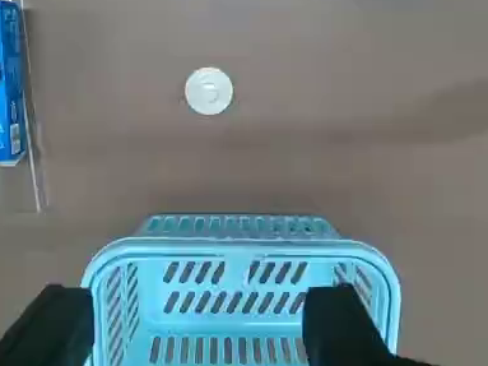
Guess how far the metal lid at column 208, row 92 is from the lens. around 24.3in
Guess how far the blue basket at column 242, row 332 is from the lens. around 26.8in
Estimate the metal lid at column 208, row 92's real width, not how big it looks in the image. around 2.4in
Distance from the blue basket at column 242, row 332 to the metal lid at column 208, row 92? around 13.2in
